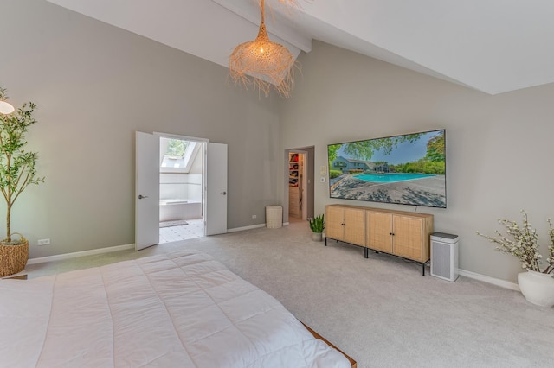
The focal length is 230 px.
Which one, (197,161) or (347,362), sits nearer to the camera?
(347,362)

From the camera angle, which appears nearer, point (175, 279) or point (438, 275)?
point (175, 279)

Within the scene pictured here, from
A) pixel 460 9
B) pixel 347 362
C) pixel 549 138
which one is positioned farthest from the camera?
pixel 549 138

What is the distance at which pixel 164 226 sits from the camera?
586 cm

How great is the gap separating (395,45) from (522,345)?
9.41 feet

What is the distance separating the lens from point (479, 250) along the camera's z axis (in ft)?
9.81

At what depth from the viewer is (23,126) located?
3.10 metres

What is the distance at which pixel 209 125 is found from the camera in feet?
16.8

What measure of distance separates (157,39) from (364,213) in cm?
493

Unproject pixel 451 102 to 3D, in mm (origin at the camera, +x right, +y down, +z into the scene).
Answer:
(2412, -1131, 3191)

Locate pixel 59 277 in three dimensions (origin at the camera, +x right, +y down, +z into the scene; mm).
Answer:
(-1547, 668, 1641)

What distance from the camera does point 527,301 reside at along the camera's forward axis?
2453 millimetres

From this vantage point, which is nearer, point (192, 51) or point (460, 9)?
point (460, 9)

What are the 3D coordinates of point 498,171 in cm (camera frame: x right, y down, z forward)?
(272, -15, 284)

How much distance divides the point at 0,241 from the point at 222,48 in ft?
15.5

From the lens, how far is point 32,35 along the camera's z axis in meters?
3.34

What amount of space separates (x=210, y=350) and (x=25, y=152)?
4.27 meters

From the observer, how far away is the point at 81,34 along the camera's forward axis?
3691 mm

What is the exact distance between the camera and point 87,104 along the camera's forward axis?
148 inches

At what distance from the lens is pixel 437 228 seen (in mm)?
3371

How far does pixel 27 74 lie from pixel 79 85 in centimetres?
57

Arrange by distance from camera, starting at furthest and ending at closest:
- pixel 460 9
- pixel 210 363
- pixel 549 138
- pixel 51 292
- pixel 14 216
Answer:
pixel 14 216 → pixel 549 138 → pixel 460 9 → pixel 51 292 → pixel 210 363

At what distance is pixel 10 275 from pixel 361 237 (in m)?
4.87
